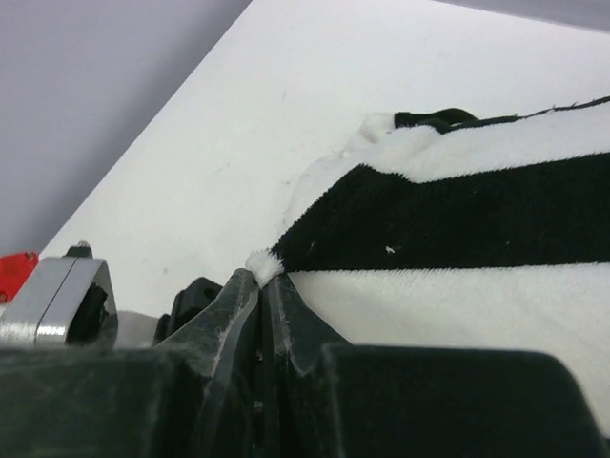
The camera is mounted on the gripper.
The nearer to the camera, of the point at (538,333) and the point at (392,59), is the point at (538,333).
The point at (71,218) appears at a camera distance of 60 cm.
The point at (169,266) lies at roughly 49 cm from the camera.
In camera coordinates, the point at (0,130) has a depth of 52 cm.
